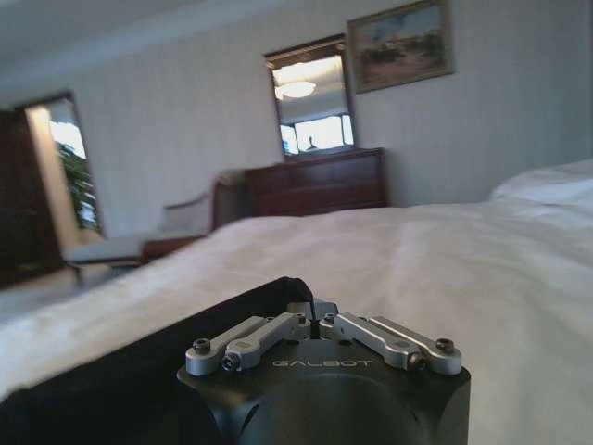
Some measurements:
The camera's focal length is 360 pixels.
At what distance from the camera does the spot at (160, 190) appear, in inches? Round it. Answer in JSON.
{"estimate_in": 151}
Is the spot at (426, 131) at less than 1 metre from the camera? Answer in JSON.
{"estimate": false}
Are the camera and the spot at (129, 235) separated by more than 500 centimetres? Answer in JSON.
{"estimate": false}
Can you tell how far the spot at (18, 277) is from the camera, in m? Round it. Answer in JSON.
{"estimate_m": 4.06}
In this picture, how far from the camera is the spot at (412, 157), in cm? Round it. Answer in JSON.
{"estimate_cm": 309}
